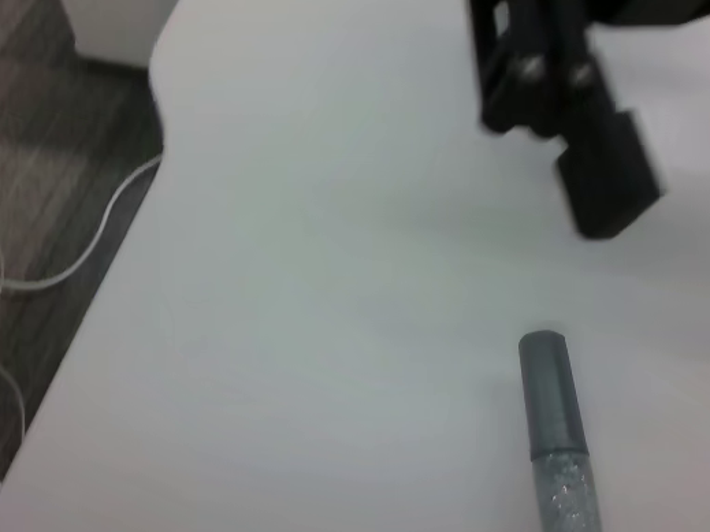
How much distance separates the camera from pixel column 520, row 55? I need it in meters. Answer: 0.177 meters
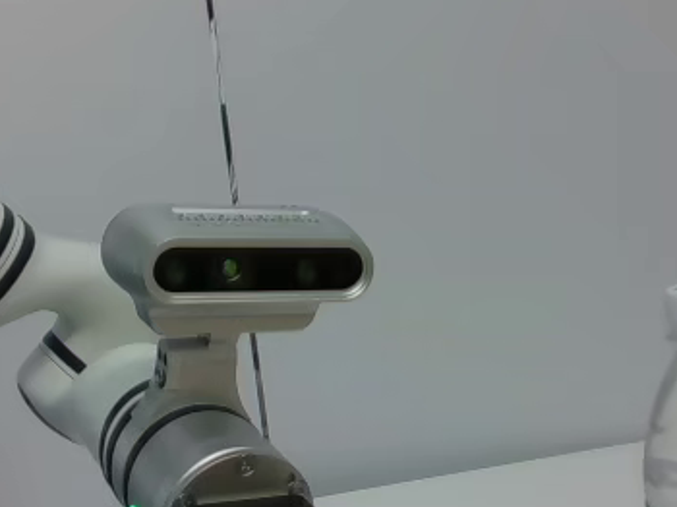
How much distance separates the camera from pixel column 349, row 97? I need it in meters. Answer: 0.856 meters
